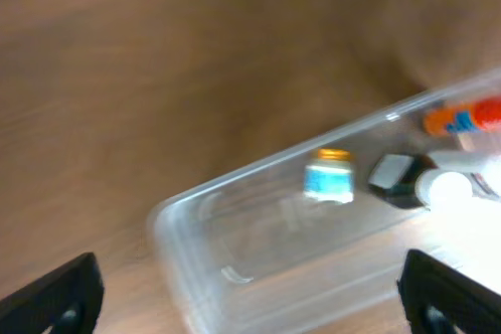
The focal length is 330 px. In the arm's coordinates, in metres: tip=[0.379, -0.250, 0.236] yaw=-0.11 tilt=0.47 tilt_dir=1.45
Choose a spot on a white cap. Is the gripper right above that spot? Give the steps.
White cap: at (442, 186)
Going straight down, the gripper lands at: (251, 190)
Offset right in the image ≈ 0.131 m
Offset up in the image ≈ 0.015 m
Image right, in the arm's axes = (cos(yaw), sin(yaw)) = (cos(-0.11), sin(-0.11)) = (0.994, -0.110)
Image up, in the arm's axes = (-sin(yaw), cos(yaw)) = (0.110, 0.994)
Move = offset right × image right + offset up × image up = 0.131 × (0.994, -0.110) + 0.015 × (0.110, 0.994) = (0.132, 0.000) m
New position = tip + move = (0.379, -0.250) + (0.132, 0.000) = (0.511, -0.250) m
Length of the move = √(0.132² + 0.000²) = 0.132 m
Lined up (within 0.02 m)? 0.132 ≥ 0.02, so no
